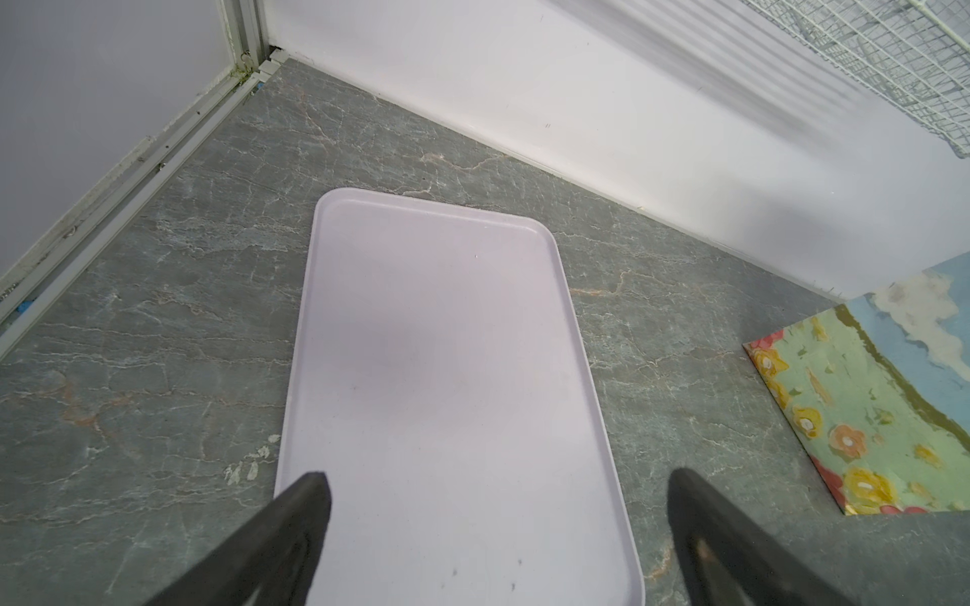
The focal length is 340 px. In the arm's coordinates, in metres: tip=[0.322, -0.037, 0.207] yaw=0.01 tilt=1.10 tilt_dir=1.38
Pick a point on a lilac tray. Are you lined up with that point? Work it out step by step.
Lilac tray: at (442, 407)
Spot straight below the gripper: (390, 527)
Offset right in the picture ≈ 0.032 m
Offset up in the picture ≈ 0.081 m
Picture right, in the arm's axes = (cos(yaw), sin(yaw)) = (cos(0.01), sin(0.01)) = (1.000, 0.010)
Picture up, in the arm's axes = (-sin(yaw), cos(yaw)) = (-0.010, 1.000)
Move = offset right · picture right + offset up · picture up = 0.032 · (1.000, 0.010) + 0.081 · (-0.010, 1.000) = (0.031, 0.081) m
Goal = tip + move = (0.322, -0.037) + (0.031, 0.081) = (0.353, 0.044) m
Distance to move = √(0.031² + 0.081²) = 0.087 m
Lined up (within 0.02 m)? 0.087 ≥ 0.02, so no
